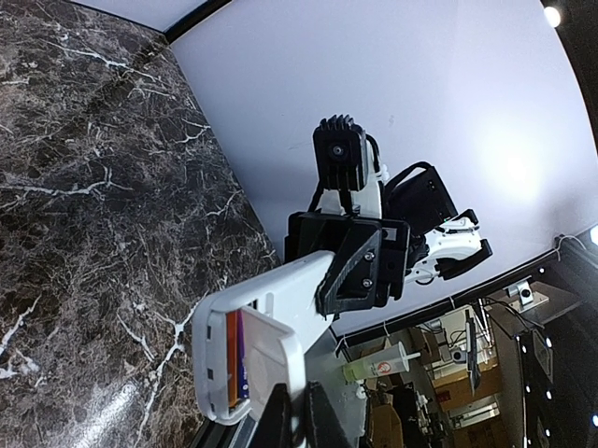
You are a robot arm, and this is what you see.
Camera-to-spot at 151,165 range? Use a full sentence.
The image puts the spot at 151,165 at a depth of 19.0 inches.

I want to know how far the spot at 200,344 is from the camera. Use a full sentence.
The spot at 200,344 lies at roughly 4.0 inches from the camera.

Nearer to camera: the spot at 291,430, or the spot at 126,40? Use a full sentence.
Between the spot at 126,40 and the spot at 291,430, the nearer to the camera turns out to be the spot at 291,430.

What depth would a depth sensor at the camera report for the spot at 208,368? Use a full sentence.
From the lens, the spot at 208,368 is about 4.0 inches away.

